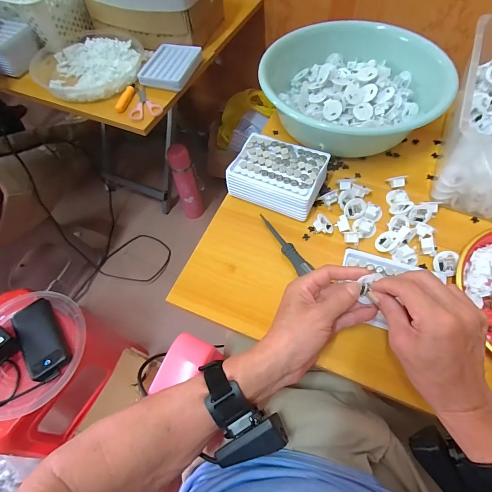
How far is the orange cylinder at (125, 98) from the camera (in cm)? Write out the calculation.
Endpoints: (134, 84), (117, 112)
Actual span: about 6.7 cm
Span in pixels = sqrt((134 - 117)^2 + (112 - 84)^2) = 33 px
Focal length: about 310 px
Distance = focal length * actual span / span in pixels = 310 * 6.7 / 33 = 62.9 cm
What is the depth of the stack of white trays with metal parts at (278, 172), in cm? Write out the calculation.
Endpoints: (234, 159), (319, 191)
Actual span: about 14.1 cm
Span in pixels = sqrt((319 - 234)^2 + (191 - 159)^2) = 91 px
Distance = focal length * actual span / span in pixels = 310 * 14.1 / 91 = 48.0 cm
